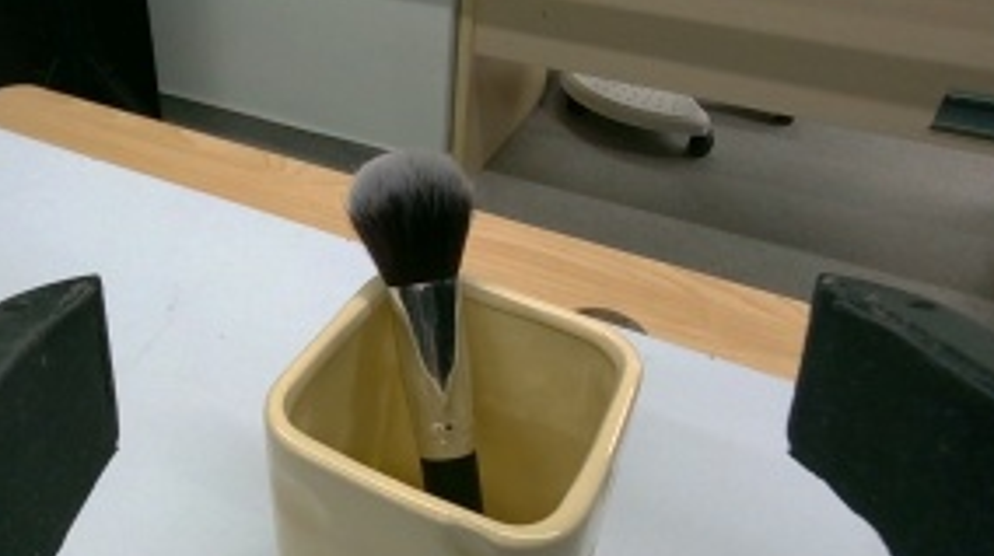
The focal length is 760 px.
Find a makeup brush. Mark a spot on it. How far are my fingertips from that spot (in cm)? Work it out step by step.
Where the fingertips would meet: pixel (447, 302), depth ≈ 11.2 cm
Makeup brush: pixel (411, 187), depth ≈ 20.3 cm
Ahead = object depth - fingertip depth = 20.3 - 11.2 = 9.1 cm
Right of the fingertips ≈ -0.2 cm
Down from the fingertips ≈ -2.5 cm
Total distance = √(ahead² + right² + down²) = √(9.1² + (-0.2)² + (-2.5)²) = 9.4 cm
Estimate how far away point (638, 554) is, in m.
0.274
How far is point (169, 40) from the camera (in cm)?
184.8
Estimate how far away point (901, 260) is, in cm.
149.2
